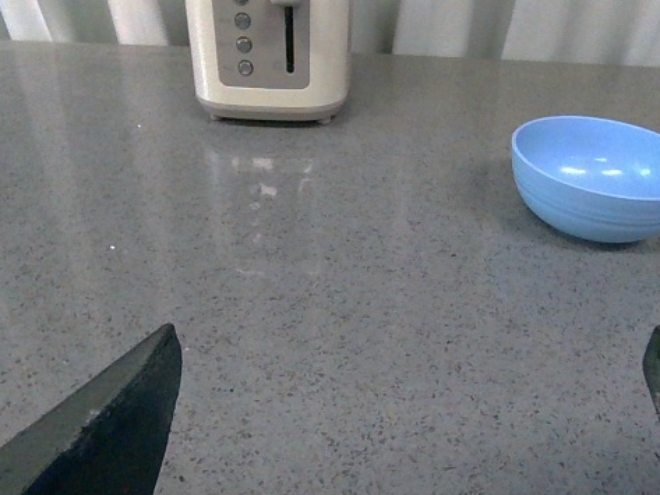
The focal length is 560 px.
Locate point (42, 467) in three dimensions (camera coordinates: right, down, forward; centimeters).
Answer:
(-3.4, 2.6, 6.7)

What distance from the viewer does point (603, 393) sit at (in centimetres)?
27.8

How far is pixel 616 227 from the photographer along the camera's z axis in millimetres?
348

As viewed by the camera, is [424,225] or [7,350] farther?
[424,225]

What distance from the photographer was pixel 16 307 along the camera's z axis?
32.9cm

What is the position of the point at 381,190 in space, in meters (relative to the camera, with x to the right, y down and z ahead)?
(0.042, -0.046, 0.449)

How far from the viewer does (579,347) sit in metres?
0.305

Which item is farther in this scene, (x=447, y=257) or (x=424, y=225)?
(x=424, y=225)

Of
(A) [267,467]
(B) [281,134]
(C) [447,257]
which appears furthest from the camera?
(B) [281,134]

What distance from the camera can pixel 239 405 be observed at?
0.272m

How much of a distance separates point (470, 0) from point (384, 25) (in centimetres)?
12.4

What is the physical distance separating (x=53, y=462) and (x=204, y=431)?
20.2 cm

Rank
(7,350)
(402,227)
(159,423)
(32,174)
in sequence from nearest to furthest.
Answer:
1. (159,423)
2. (7,350)
3. (402,227)
4. (32,174)

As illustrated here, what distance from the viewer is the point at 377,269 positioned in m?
0.362

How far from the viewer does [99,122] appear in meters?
0.559

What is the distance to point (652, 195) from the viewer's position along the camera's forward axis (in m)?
0.401

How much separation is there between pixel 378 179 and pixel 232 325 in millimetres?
203

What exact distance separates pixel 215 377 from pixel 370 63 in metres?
0.563

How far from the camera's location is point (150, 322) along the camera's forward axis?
0.319m

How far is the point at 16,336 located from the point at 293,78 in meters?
0.314

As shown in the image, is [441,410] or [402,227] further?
[402,227]

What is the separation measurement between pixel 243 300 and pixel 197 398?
0.244 ft

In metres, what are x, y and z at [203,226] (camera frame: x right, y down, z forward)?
(-0.090, -0.015, 0.403)
